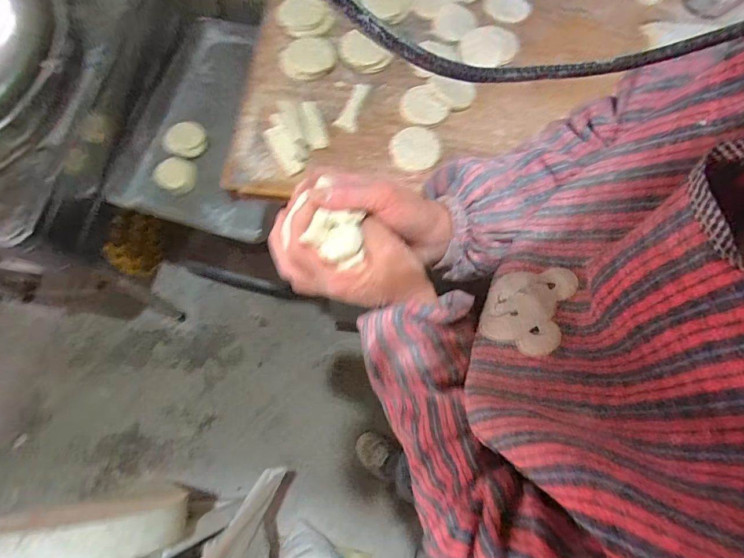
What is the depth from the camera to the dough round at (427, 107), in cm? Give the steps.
Edge pixels: (399, 109), (450, 109)
True span across the line of sight ≈ 8.0 cm
Span in pixels = 450 - 399 = 51 px
Focal length ≈ 390 px
Depth = focal length * true span / span in pixels = 390 * 8.0 / 51 = 61.2 cm
